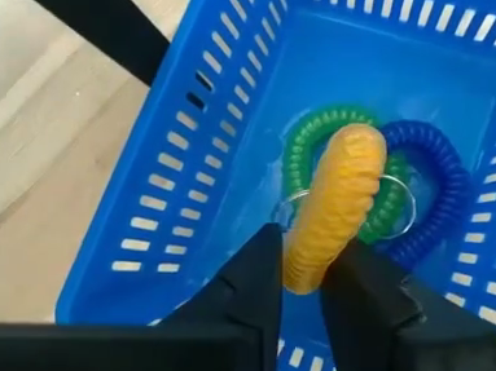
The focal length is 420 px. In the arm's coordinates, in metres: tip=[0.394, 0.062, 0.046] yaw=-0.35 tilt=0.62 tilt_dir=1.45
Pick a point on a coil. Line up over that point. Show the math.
Coil: pixel (310, 256)
Where the gripper would land: (297, 242)
Offset right in the picture: about 0.004 m
Offset up in the picture: about -0.005 m
Picture right, in the arm's axes = (cos(yaw), sin(yaw)) = (cos(-0.35), sin(-0.35)) = (0.939, -0.343)
Picture up, in the arm's axes = (-sin(yaw), cos(yaw)) = (0.343, 0.939)
Move = offset right * picture right + offset up * picture up = 0.004 * (0.939, -0.343) + (-0.005) * (0.343, 0.939) = (0.002, -0.006) m
Goal = tip + move = (0.394, 0.062) + (0.002, -0.006) = (0.396, 0.056) m
Distance to move = sqrt(0.002^2 + (-0.006)^2) = 0.006 m
Lined up before the move (within 0.02 m)? 0.006 < 0.02, so yes
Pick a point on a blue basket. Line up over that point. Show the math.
Blue basket: pixel (229, 127)
Where the gripper would land: (297, 242)
Offset right in the picture: about -0.028 m
Offset up in the picture: about 0.047 m
Picture right, in the arm's axes = (cos(yaw), sin(yaw)) = (cos(-0.35), sin(-0.35)) = (0.939, -0.343)
Picture up, in the arm's axes = (-sin(yaw), cos(yaw)) = (0.343, 0.939)
Move = offset right * picture right + offset up * picture up = -0.028 * (0.939, -0.343) + 0.047 * (0.343, 0.939) = (-0.010, 0.054) m
Goal = tip + move = (0.394, 0.062) + (-0.010, 0.054) = (0.384, 0.116) m
Distance to move = sqrt((-0.010)^2 + 0.054^2) = 0.055 m
Lined up before the move (within 0.02 m)? 0.055 >= 0.02, so no
